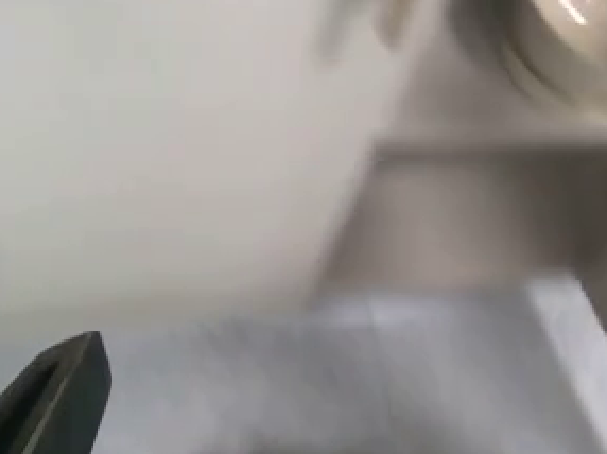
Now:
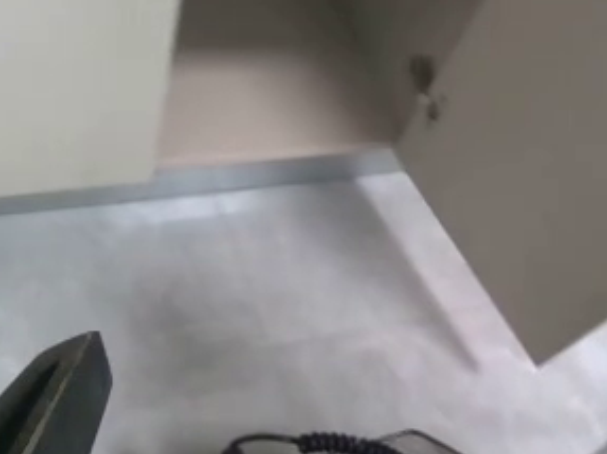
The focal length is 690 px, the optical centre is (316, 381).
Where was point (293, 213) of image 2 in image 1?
[452, 330]
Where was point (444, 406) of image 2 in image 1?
out of view
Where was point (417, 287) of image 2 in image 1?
[583, 429]
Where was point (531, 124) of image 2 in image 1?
out of view
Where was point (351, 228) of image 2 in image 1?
[515, 351]
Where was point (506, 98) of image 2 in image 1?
out of view
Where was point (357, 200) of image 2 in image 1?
[525, 317]
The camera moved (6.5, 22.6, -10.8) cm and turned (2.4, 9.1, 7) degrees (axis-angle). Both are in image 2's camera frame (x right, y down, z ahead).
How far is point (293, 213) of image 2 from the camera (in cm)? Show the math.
Match in image 1: (452, 330)
Lens distortion: small
With the camera's turn undone = (452, 330) rotated by (-2.4, -9.1, -7) degrees = (335, 350)
Disparity in y = 350 - 213 = 137 px
Pixels from centre = 350 - 381 = -31 px
Depth = (focal length × move down - pixels from centre × move ahead) / disparity = (690 × 22.6 - (-31) × (-10.8)) / 137 = (15594 - 334.8) / 137 = 15259.2 / 137 = 111.4 cm
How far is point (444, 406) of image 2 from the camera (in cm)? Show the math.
Match in image 1: out of view, so can't triangulate
Depth ≈ 105.3 cm
